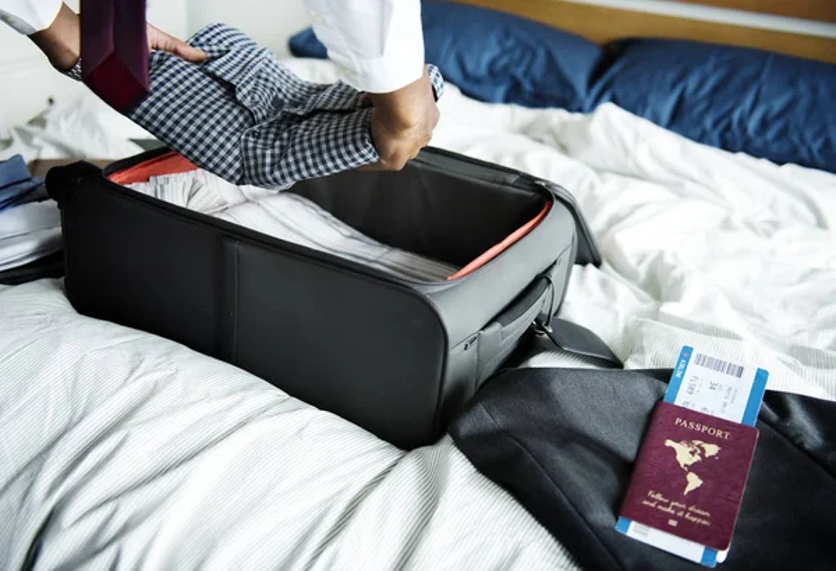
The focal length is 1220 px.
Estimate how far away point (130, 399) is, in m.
1.140
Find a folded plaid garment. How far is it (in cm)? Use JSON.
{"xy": [255, 113], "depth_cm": 123.4}
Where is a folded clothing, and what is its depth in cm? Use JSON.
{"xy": [289, 220], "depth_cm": 142.0}
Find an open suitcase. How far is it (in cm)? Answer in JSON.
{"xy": [330, 294], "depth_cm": 115.4}
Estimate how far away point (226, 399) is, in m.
1.144
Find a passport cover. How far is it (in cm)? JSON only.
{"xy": [690, 475], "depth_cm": 108.3}
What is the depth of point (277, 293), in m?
1.184
